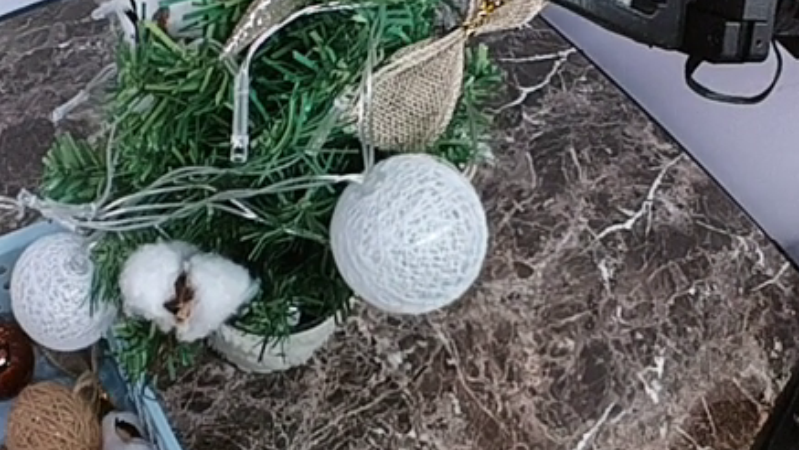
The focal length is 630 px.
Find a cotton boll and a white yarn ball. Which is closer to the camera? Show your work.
Cotton boll: at (223, 286), depth ≈ 20.8 cm
White yarn ball: at (410, 233), depth ≈ 18.4 cm
Depths: 18.4 < 20.8
Closer to the camera: white yarn ball
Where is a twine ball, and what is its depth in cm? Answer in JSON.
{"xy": [52, 425], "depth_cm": 25.5}
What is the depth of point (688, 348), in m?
0.510
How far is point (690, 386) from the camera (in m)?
0.488
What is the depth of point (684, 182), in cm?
63.6
